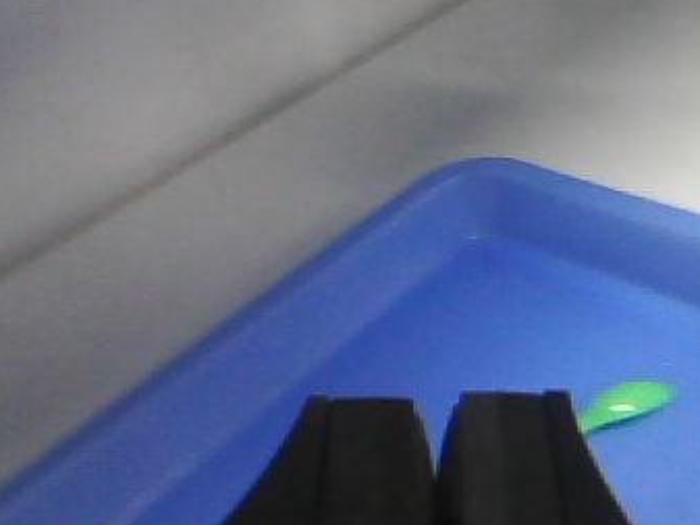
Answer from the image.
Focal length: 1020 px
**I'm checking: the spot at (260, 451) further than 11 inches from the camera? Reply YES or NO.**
YES

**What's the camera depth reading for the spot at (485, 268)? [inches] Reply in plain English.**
The depth is 18 inches.

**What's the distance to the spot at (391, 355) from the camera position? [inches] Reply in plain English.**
Close to 17 inches.

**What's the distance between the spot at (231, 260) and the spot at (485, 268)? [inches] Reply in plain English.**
They're about 5 inches apart.

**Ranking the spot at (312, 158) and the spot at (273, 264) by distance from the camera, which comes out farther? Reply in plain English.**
The spot at (312, 158) is the more distant one.

